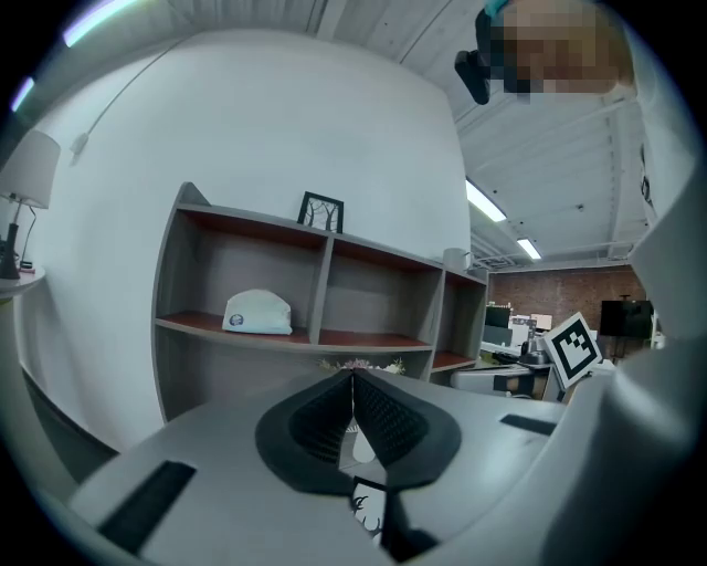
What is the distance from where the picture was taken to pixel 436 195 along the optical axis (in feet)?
2.03

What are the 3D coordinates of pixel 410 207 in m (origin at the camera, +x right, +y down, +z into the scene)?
(0.206, -0.284, 0.556)

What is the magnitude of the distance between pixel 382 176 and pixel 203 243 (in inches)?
22.77

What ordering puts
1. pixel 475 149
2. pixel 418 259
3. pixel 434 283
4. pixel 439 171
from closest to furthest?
1. pixel 418 259
2. pixel 434 283
3. pixel 439 171
4. pixel 475 149

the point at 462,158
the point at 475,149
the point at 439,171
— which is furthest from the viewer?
the point at 475,149

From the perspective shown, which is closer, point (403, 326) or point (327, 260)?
point (327, 260)

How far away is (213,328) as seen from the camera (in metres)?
0.24

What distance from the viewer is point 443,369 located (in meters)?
0.42

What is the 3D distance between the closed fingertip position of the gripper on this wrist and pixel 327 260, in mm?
229

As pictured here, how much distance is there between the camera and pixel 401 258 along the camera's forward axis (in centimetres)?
38.4

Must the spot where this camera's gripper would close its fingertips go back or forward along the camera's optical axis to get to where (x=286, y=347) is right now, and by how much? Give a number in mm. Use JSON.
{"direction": "forward", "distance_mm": 164}

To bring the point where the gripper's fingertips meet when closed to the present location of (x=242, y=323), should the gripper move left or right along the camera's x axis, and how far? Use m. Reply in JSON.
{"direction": "left", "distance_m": 0.208}

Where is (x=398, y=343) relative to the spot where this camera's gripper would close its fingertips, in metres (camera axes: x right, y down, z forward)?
(0.103, 0.090, 0.285)

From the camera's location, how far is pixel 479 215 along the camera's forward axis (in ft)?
8.52

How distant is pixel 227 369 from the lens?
0.34 metres

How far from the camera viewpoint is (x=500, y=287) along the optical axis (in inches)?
173.90

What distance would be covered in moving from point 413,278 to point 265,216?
47.1cm

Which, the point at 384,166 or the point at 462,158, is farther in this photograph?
the point at 462,158

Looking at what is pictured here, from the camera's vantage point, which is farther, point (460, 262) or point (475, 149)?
point (475, 149)

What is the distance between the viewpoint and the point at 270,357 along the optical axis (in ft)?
1.24

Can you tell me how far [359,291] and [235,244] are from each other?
0.35 m

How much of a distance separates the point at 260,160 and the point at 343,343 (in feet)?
1.75

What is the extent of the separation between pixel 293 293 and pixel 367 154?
1.751 feet

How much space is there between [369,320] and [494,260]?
18.254 feet

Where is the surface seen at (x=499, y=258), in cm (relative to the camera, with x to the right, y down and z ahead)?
(415.6, -78.0, 382.5)

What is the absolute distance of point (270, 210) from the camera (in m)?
0.38

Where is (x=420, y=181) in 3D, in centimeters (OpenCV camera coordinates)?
(27.0, -42.1, 58.7)
